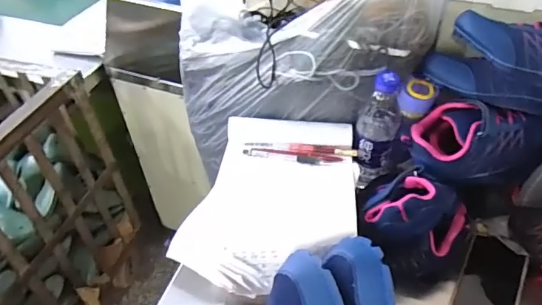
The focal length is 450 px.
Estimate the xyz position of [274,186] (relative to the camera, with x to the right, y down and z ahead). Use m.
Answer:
(0.006, 0.048, 0.643)

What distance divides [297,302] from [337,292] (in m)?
0.045

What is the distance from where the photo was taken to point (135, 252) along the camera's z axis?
1.494 meters

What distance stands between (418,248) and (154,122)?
2.672 feet

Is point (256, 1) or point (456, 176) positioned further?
point (256, 1)

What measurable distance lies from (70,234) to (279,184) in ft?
2.410

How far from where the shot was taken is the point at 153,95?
113.9 cm

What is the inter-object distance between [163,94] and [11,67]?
0.344 meters

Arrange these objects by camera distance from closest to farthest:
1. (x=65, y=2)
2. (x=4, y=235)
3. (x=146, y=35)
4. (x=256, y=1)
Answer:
(x=256, y=1) → (x=4, y=235) → (x=146, y=35) → (x=65, y=2)

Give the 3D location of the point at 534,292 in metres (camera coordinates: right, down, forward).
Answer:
(0.369, 0.196, 0.616)

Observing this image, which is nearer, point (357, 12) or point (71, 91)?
point (357, 12)

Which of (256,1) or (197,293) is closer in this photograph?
(197,293)

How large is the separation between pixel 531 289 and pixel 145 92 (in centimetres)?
91.5

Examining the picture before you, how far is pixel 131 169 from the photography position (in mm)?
1404

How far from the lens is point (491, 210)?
66.2 centimetres

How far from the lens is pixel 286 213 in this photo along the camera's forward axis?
24.15 inches

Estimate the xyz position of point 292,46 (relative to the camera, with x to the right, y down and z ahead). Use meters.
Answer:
(0.031, -0.153, 0.640)

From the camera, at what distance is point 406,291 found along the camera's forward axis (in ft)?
2.098

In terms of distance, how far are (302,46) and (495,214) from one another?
38.1 centimetres

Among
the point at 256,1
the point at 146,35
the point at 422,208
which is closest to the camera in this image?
the point at 422,208

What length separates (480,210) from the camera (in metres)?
0.681

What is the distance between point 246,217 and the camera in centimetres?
61.1

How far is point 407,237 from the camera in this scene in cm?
60.8
